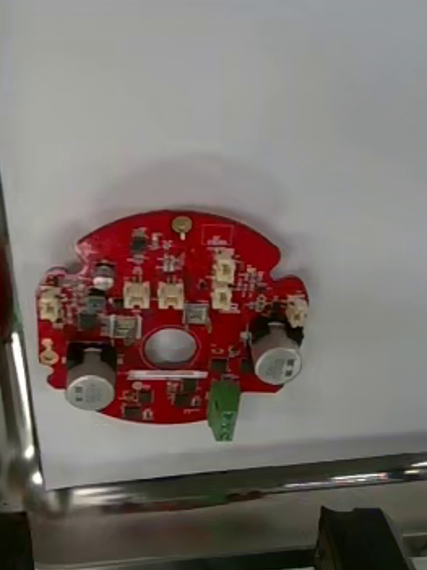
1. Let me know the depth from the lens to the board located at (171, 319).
About 217 mm
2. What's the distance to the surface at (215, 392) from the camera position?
About 234 mm
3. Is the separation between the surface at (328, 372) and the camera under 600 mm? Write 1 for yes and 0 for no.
1
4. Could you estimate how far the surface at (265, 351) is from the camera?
About 213 mm
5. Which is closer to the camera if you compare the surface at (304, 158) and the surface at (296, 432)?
The surface at (304, 158)
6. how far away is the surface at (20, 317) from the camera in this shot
About 221 mm
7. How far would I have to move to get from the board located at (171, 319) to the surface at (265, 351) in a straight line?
About 33 mm
